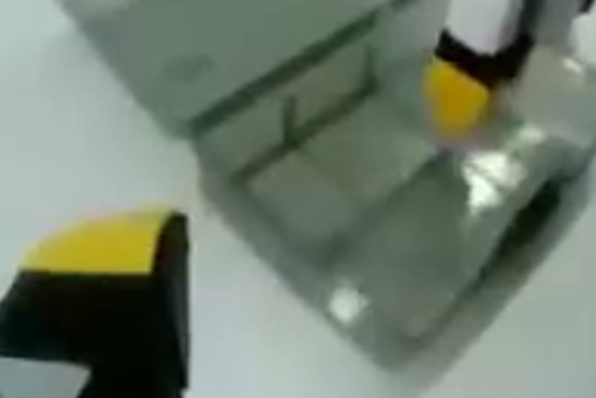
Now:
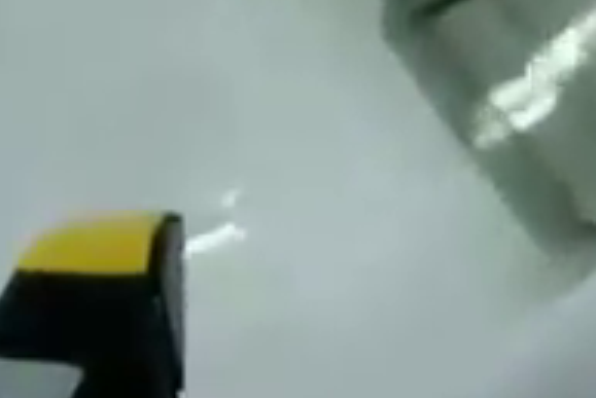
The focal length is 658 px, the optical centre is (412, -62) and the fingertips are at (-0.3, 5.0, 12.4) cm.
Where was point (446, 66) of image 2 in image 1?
[265, 219]
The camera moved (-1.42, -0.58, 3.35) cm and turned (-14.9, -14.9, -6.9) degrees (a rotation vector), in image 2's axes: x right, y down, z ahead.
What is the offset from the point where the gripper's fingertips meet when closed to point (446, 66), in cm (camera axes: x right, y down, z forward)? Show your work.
Same point in image 1: (265, 219)
Lens distortion: too large to triangulate
Depth ≈ 23.3 cm
Right of the camera = (x − centre x) × depth ÷ focal length = (446 − 412) × 23.3 ÷ 658 = 1.2 cm
Down from the camera = (y − centre y) × depth ÷ focal length = (66 − (-62)) × 23.3 ÷ 658 = 4.5 cm
From the fingertips = (right, down, depth) − fingertips = (1.2, 4.5, 23.3) − (-0.3, 5.0, 12.4) = (1.5, -0.5, 10.9) cm
Between the fingers? no
